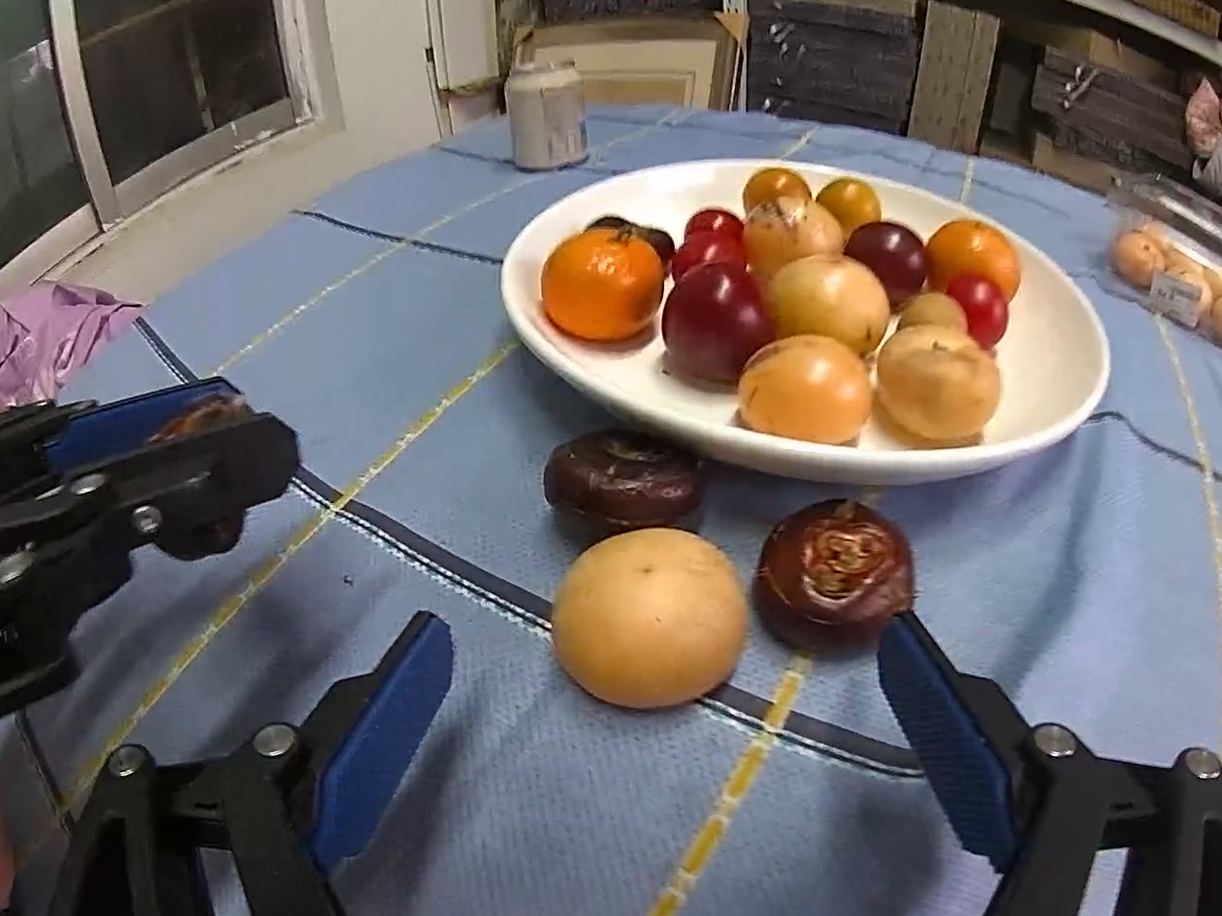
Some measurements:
[request] Filling the blank in 'the large round tan fruit at (648, 620) is to the ___ of the chestnut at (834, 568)', which word makes it false, left or right?
[reply] right
[request] If a card slides sideways across the lens and the large round tan fruit at (648, 620) is still visible after the chestnut is hidden, which side did the card come from, right or left?
[reply] right
